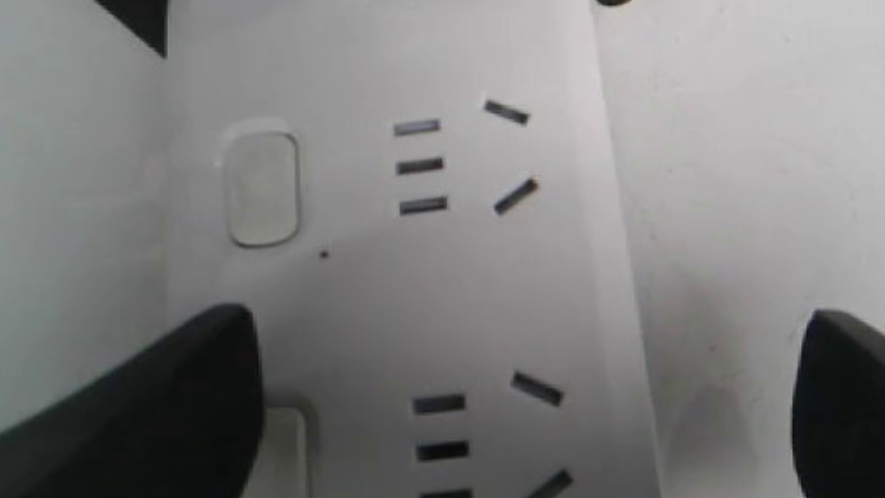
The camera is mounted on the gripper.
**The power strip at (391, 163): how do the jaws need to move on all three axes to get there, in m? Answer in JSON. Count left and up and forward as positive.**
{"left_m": 0.019, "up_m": 0.032, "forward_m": 0.016}

